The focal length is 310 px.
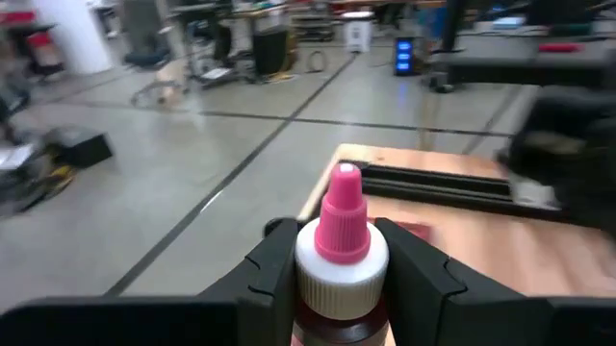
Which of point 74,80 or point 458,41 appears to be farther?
point 74,80

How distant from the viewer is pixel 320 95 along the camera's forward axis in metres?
3.555

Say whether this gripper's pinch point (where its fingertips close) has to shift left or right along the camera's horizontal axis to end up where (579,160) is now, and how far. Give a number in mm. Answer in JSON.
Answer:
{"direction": "right", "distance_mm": 144}

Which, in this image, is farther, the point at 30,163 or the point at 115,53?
the point at 115,53

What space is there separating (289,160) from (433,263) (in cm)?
230.9

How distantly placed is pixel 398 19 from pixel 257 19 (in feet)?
7.936

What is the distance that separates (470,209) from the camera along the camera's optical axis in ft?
1.615

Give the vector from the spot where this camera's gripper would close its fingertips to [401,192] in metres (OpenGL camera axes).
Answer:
(0.143, -0.009, -0.416)

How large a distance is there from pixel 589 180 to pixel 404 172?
0.388m

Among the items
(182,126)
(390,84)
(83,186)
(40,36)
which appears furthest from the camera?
(40,36)

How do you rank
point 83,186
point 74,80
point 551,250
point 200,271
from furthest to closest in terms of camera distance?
1. point 74,80
2. point 83,186
3. point 200,271
4. point 551,250

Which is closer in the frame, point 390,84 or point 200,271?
point 200,271

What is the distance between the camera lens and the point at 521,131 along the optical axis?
200 mm

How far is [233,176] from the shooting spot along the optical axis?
224.3 cm

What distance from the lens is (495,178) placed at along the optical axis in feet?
1.740

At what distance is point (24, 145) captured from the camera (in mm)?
2590

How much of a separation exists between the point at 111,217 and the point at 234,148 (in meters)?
1.033

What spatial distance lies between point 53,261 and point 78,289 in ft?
1.077

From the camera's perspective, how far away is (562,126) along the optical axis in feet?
0.618

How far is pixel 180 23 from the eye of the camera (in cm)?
360.1

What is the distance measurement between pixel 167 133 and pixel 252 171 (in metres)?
1.252

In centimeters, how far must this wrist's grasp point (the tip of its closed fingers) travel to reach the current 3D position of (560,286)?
39.8

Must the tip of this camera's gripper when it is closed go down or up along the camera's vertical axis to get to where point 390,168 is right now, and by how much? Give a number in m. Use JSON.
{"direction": "up", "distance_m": 0.032}

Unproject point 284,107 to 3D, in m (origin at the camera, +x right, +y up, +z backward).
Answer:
(-0.281, 0.732, -3.327)

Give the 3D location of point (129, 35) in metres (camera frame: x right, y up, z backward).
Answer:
(-2.006, 1.560, -3.418)

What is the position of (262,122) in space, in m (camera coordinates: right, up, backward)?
(-0.470, 0.517, -3.024)

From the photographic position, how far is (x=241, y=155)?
8.227ft
